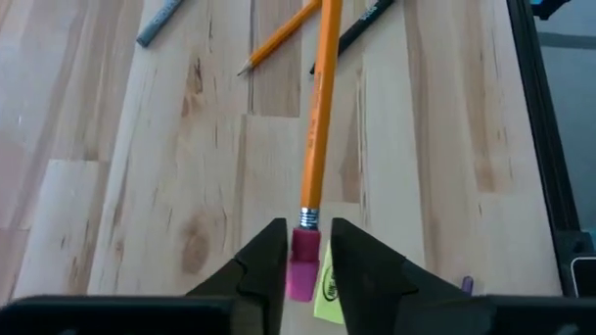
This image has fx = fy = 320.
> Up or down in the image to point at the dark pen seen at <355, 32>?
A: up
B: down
A
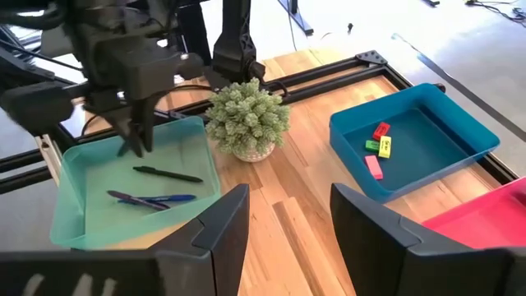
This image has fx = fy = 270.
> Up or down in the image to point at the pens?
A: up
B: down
B
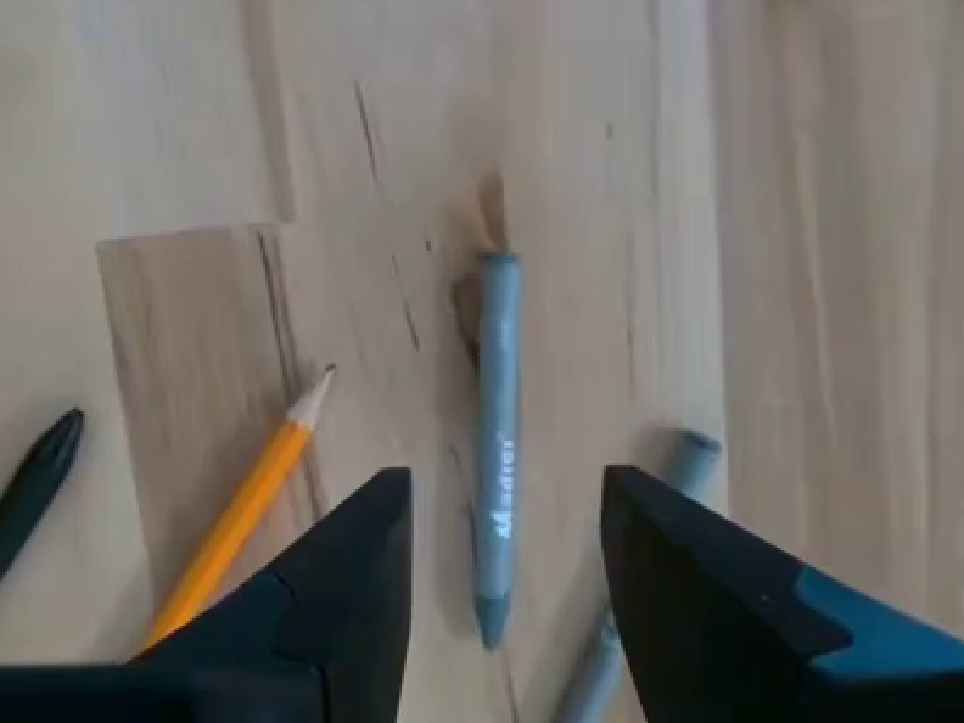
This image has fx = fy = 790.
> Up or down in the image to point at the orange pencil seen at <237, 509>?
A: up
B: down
B
